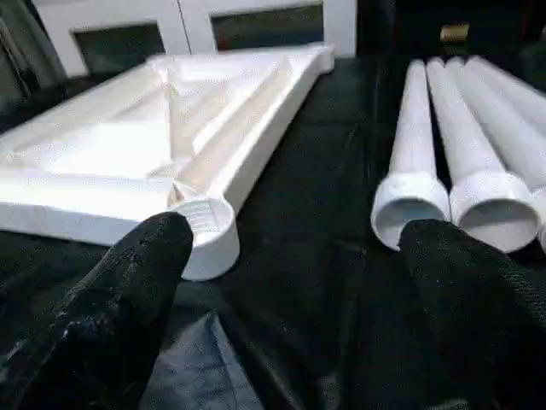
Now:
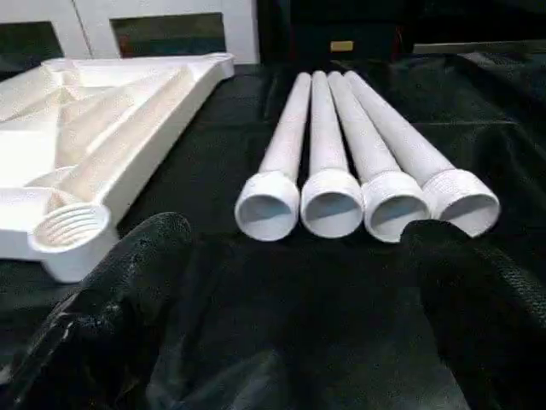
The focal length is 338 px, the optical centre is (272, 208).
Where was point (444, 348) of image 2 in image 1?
on the gripper
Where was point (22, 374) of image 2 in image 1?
on the gripper
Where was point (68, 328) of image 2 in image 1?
on the gripper
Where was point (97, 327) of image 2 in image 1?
on the gripper
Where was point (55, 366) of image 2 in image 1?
on the gripper
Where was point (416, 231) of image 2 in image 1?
on the gripper
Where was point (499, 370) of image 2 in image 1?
on the gripper
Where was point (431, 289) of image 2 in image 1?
on the gripper
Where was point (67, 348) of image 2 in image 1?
on the gripper
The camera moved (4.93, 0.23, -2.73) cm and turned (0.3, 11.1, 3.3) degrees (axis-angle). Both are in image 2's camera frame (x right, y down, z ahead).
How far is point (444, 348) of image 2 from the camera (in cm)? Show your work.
Same point in image 1: it moves with the camera, so can't triangulate
Estimated depth: about 7.7 cm
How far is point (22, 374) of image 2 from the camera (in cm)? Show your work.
Same point in image 1: it moves with the camera, so can't triangulate
Estimated depth: about 4.8 cm
